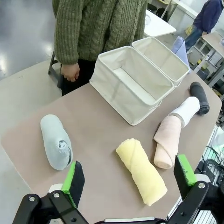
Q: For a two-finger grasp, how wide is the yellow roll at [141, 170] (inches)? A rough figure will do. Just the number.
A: 3
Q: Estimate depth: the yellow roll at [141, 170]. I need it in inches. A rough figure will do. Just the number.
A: 20
